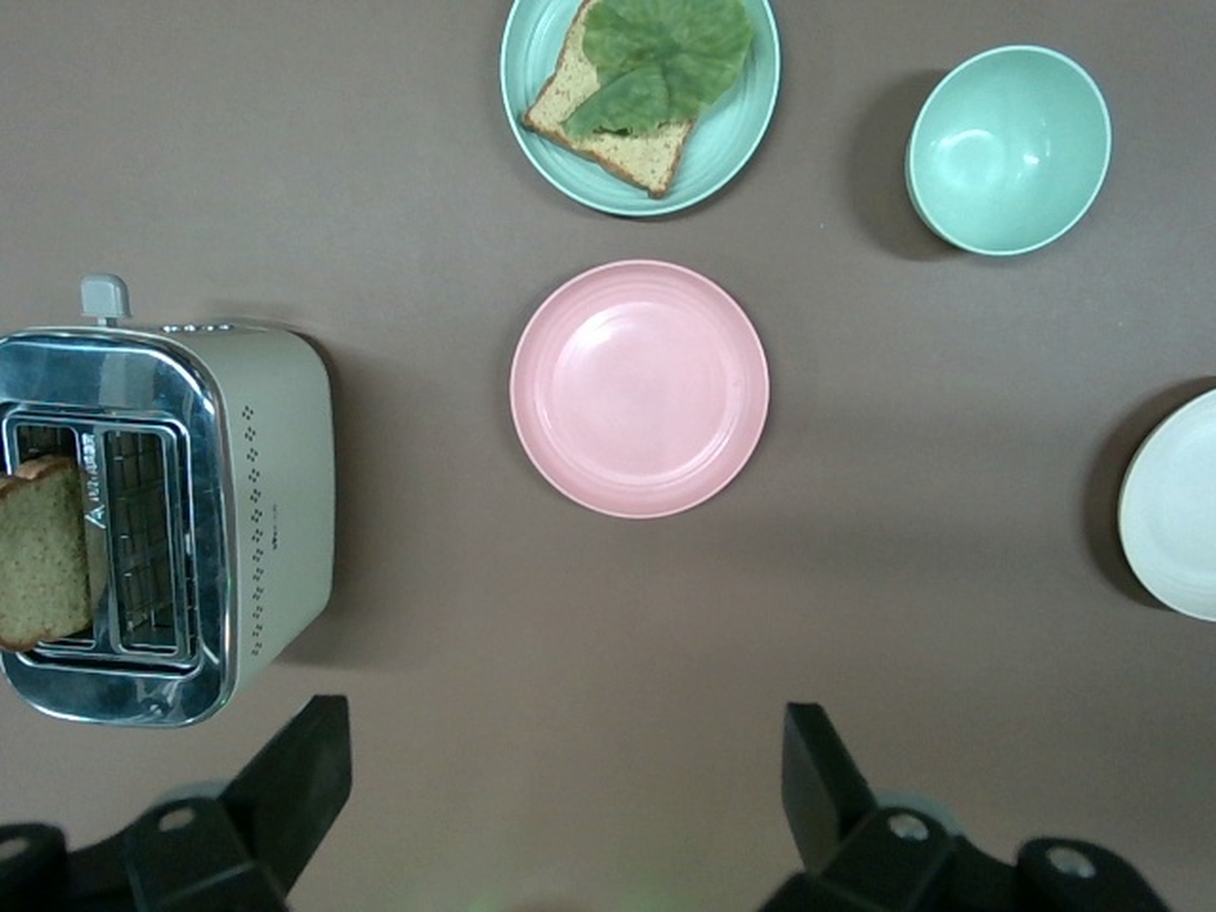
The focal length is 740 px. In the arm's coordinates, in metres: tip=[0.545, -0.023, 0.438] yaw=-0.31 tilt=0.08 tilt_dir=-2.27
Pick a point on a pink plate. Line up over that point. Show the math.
Pink plate: at (639, 388)
Spot straight below the gripper: (618, 453)
Error right in the image ≈ 0.018 m
Error up in the image ≈ 0.052 m
Image right, in the arm's axes = (cos(yaw), sin(yaw)) = (cos(-0.31), sin(-0.31)) = (0.952, -0.305)
Image up, in the arm's axes = (-sin(yaw), cos(yaw)) = (0.305, 0.952)
Move = error right × image right + error up × image up = 0.018 × (0.952, -0.305) + 0.052 × (0.305, 0.952) = (0.033, 0.044) m
New position = tip + move = (0.545, -0.023) + (0.033, 0.044) = (0.578, 0.021) m
Distance to move = √(0.033² + 0.044²) = 0.055 m
Lined up before moving (within 0.02 m)? 0.055 ≥ 0.02, so no
